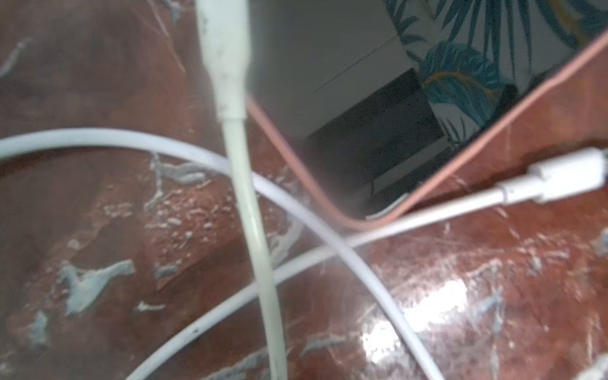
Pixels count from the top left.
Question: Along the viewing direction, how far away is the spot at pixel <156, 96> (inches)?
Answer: It's 4 inches away.

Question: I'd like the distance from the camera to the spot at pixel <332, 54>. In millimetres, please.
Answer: It's roughly 87 millimetres from the lens.

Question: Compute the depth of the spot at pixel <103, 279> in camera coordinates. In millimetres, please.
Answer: Roughly 92 millimetres from the viewpoint.

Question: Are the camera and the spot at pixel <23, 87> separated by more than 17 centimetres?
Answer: No

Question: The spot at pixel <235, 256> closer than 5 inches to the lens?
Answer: Yes

